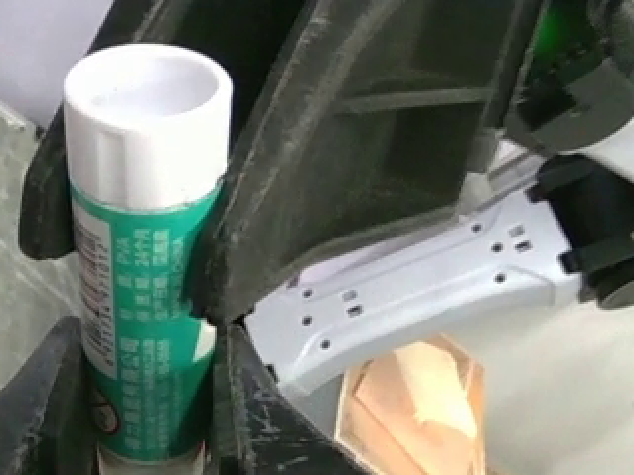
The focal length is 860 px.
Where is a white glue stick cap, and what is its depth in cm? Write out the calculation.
Pixel: (146, 92)
Opposite edges: (66, 127), (227, 127)
Span in the image = 227 - 66 = 161 px
True span: about 1.8 cm
Depth = focal length * true span / span in the image = 860 * 1.8 / 161 = 9.6 cm
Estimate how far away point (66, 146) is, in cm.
10.2
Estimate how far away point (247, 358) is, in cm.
12.5
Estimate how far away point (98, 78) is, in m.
0.100
